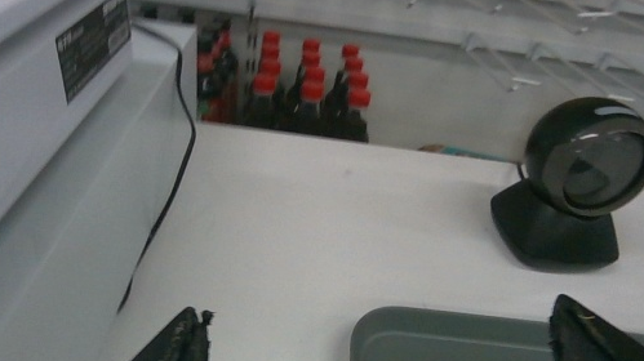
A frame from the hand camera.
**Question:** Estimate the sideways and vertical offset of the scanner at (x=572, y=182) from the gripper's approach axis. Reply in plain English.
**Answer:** To center the scanner at (x=572, y=182) on the tool axis, the gripper moves 0.188 m right and 0.124 m down.

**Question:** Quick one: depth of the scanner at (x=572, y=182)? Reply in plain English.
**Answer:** The scanner at (x=572, y=182) has a depth from the camera of 0.409 m.

